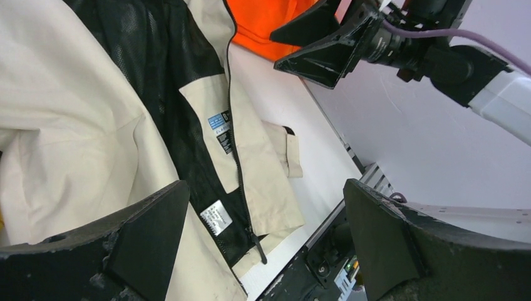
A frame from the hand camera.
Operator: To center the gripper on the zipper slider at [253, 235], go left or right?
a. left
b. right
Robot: a
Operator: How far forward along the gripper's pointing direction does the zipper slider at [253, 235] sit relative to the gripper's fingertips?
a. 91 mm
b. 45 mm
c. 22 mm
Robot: a
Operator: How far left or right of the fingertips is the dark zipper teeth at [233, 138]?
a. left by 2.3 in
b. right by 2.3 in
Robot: a
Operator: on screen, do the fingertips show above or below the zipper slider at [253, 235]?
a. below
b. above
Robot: b
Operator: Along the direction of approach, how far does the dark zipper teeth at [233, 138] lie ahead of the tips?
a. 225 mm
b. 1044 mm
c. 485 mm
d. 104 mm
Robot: a
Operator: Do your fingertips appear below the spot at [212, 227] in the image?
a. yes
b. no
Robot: b
